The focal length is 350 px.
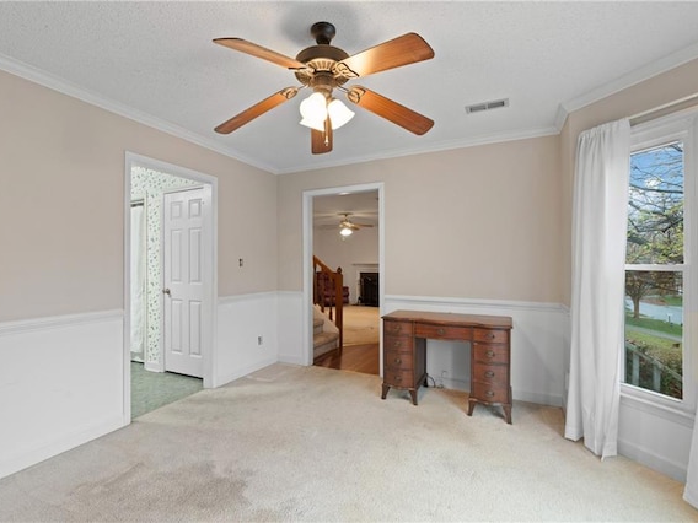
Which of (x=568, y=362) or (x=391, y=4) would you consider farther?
(x=568, y=362)

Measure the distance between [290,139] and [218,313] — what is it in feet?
6.38

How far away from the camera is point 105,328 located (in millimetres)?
2606

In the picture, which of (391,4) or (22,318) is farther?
(22,318)

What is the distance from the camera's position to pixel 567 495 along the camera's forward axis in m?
2.00

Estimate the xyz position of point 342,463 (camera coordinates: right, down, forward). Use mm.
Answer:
(-47, 1298, 2264)

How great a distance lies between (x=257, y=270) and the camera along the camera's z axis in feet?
14.1

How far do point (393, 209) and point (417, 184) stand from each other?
361 mm

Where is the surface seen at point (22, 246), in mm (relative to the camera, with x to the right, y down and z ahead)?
(-2070, -97, 2153)

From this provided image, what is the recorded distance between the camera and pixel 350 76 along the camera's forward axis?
1.86 meters

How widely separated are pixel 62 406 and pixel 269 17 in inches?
109

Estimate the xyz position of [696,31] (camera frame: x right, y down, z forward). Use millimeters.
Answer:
(1842, -1226, 1950)

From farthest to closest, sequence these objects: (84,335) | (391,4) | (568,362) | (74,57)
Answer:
1. (568,362)
2. (84,335)
3. (74,57)
4. (391,4)

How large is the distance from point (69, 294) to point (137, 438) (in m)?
1.15

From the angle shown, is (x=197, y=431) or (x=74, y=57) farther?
(x=197, y=431)

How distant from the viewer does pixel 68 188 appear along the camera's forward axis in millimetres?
2398

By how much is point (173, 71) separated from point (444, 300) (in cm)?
306

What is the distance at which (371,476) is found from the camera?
2130 millimetres

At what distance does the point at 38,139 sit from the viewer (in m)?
2.24

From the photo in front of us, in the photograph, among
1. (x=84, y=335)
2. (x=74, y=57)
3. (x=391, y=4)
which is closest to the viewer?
(x=391, y=4)

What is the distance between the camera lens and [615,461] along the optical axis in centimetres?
234

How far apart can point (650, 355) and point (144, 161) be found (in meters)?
4.02

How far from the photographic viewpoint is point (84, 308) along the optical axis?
97.7 inches
